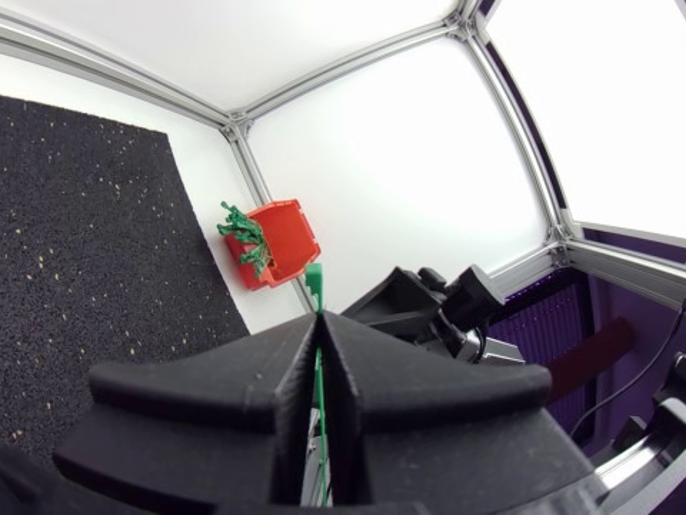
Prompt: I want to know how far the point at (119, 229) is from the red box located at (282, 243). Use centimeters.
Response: 47.0

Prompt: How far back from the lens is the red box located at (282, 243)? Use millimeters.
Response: 773

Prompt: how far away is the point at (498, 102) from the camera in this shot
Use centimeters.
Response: 77.6

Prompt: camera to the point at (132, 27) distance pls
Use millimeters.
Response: 320

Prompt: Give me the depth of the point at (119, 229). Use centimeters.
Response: 31.8

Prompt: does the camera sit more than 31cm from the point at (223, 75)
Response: yes

